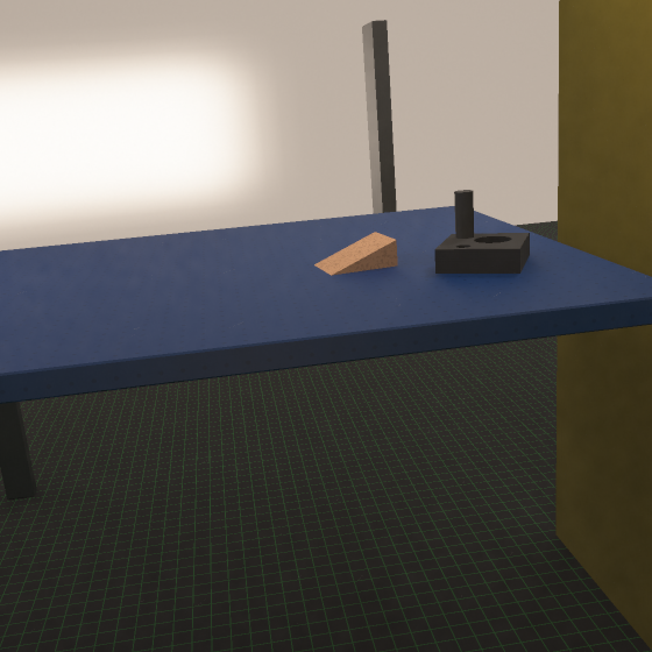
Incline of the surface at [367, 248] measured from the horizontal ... 20 degrees
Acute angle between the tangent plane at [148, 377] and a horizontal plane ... 89 degrees
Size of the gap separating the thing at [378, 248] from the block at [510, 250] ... 0.061 m
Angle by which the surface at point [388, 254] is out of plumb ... 0 degrees
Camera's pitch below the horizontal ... 16 degrees
